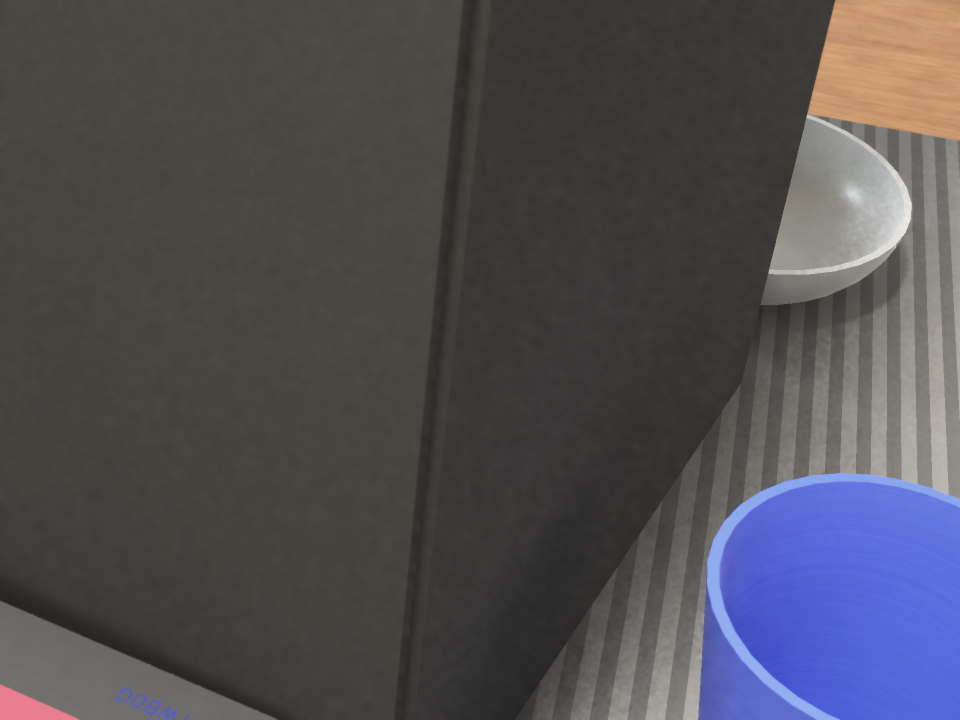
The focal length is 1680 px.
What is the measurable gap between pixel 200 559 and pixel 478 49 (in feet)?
0.53

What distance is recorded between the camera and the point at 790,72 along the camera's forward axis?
514 mm

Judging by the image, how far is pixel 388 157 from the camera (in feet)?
1.01

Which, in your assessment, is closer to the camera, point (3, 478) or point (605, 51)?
point (605, 51)

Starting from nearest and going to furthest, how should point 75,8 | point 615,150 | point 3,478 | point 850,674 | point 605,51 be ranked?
1. point 75,8
2. point 605,51
3. point 615,150
4. point 3,478
5. point 850,674

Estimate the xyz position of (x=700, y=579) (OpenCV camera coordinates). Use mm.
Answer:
(72, 72, 548)

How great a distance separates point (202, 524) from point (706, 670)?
12.8 cm

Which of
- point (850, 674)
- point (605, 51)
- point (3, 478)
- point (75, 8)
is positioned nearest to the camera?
point (75, 8)

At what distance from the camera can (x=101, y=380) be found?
1.250ft

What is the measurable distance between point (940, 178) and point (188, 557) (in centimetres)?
47.6

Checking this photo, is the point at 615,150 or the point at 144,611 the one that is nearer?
the point at 615,150

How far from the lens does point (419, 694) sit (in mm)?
395

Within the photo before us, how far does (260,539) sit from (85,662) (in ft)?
0.23

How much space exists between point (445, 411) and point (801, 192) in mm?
415

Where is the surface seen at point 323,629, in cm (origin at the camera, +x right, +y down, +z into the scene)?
(-3.6, 6.3, 39.0)

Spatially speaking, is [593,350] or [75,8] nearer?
[75,8]

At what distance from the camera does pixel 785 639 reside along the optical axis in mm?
462

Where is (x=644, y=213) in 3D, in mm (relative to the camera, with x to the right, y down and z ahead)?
(41, -37, 421)

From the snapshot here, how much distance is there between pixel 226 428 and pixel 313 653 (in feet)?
0.21

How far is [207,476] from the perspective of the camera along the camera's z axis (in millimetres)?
381

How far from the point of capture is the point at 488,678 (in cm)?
44.8

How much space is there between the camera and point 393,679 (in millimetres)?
388

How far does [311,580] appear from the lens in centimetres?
38.3
